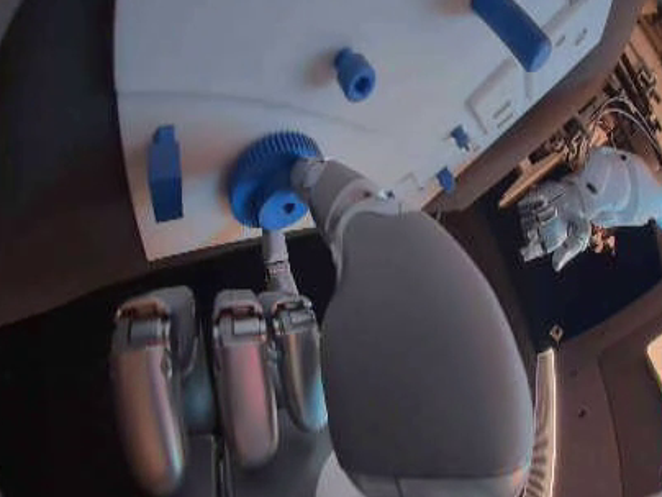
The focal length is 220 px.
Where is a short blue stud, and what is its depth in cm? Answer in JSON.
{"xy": [354, 72], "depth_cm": 6.6}
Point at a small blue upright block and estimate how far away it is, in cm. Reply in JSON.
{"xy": [166, 171], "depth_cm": 6.2}
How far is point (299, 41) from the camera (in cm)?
5.9
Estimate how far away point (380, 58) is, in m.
0.08
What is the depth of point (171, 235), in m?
0.12
